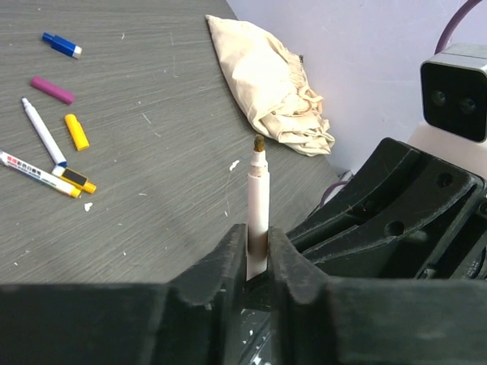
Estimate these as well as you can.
With the gripper held still, would the magenta cap at (66, 96) need to move right to line up with it? Yes or no?
Answer: Yes
which way from the yellow cap at (79, 139) is the gripper in the image, left or right?
Answer: Right
Suppose the gripper extends 50 cm forward. Do the fingertips end up short of the point level with the magenta cap at (66, 96)? Yes or no?
Answer: No
